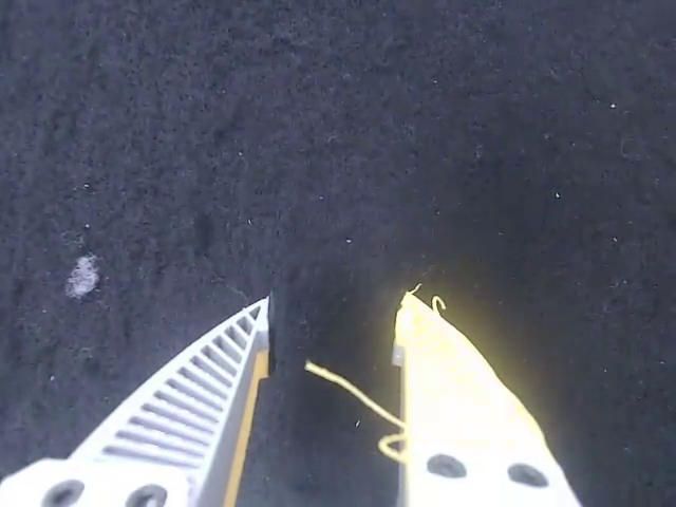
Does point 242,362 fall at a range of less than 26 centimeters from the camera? Yes
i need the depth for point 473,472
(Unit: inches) ~3.0 inches
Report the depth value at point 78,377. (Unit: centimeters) ~14.9 centimeters
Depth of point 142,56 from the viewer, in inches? ~6.8 inches
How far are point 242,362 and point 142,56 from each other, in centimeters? ~12.3 centimeters
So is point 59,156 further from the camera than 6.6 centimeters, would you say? Yes
